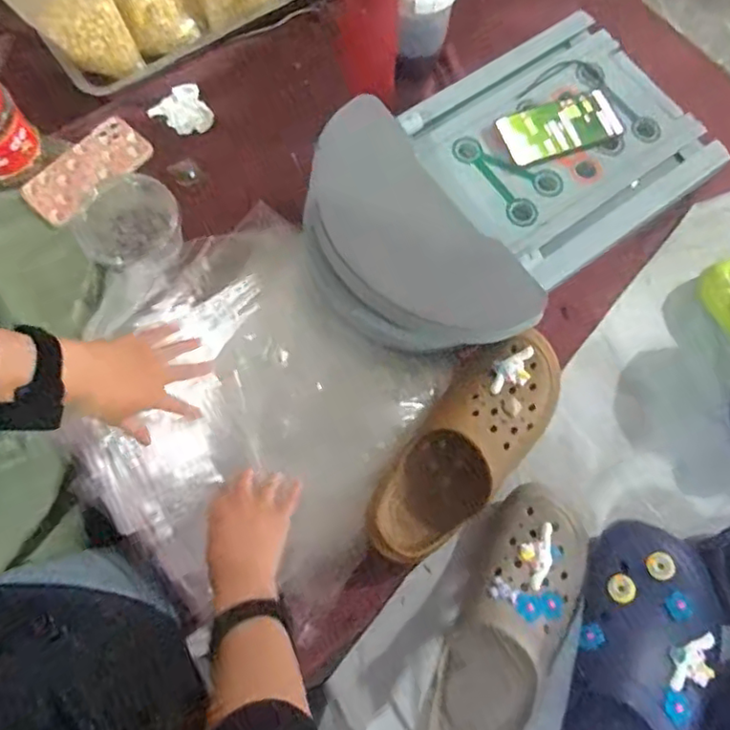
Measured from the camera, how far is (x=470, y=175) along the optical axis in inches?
27.43

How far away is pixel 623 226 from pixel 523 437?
0.953 feet

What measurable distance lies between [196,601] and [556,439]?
41.7cm

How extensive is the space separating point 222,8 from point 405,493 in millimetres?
672

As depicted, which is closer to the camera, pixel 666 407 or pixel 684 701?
pixel 684 701

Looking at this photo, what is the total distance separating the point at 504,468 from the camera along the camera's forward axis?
0.61 m

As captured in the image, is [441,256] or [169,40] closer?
[441,256]

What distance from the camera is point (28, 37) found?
76.2cm

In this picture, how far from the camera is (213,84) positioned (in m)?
0.78

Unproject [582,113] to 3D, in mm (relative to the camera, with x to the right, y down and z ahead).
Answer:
(273, -317, 701)

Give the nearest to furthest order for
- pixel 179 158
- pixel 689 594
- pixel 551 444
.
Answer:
pixel 689 594 → pixel 551 444 → pixel 179 158

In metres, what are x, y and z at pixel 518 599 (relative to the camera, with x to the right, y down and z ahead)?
(0.146, 0.220, 0.567)

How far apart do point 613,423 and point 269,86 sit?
0.62 meters

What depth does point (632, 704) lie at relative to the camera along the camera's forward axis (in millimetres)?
521

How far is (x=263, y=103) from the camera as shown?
77.2cm

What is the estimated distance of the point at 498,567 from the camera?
587 millimetres

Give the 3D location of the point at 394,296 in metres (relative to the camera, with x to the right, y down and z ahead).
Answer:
(0.033, -0.078, 0.649)

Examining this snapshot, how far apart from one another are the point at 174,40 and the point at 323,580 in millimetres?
708

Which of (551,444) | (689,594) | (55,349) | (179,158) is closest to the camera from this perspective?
(55,349)

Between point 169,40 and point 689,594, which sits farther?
point 169,40

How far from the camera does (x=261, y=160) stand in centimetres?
75.0

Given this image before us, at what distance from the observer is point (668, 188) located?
691 mm

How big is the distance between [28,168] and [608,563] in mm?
806
